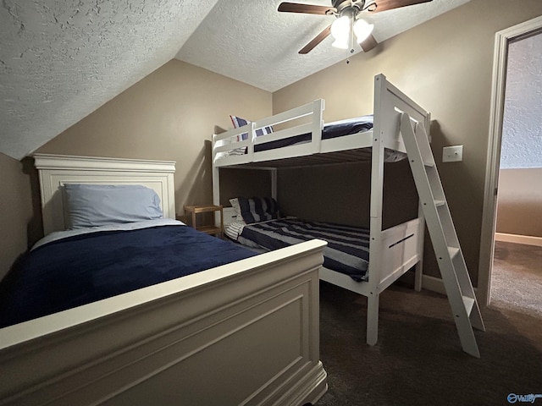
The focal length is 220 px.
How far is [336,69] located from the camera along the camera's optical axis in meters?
2.44

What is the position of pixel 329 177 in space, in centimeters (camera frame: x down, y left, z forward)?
(-29, -66, 250)

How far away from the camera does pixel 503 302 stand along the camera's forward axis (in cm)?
165

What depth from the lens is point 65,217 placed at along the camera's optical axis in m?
1.80

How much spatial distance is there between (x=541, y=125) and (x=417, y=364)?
312 cm

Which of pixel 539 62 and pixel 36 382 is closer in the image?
pixel 36 382

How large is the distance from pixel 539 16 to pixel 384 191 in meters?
1.41

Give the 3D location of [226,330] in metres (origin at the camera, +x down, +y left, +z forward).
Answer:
(0.36, 0.13, 0.62)

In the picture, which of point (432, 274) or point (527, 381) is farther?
point (432, 274)

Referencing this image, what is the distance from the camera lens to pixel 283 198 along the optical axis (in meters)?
3.06

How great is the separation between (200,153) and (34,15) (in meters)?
2.06

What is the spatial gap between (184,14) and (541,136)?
154 inches

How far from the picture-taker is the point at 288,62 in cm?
243

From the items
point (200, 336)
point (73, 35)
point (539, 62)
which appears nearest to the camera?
point (200, 336)

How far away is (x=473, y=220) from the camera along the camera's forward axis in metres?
1.66

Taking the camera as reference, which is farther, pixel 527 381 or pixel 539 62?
pixel 539 62

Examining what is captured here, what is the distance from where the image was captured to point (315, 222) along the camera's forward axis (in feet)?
8.20

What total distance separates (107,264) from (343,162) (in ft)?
6.95

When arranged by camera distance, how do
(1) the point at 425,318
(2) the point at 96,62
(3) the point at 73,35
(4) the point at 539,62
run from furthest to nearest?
(4) the point at 539,62
(1) the point at 425,318
(2) the point at 96,62
(3) the point at 73,35

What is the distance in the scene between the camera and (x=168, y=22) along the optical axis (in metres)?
1.22

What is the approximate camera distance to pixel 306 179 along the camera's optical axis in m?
2.74

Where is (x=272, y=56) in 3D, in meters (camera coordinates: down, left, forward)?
(-1.55, -0.01, 2.32)

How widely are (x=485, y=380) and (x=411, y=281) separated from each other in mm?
1025
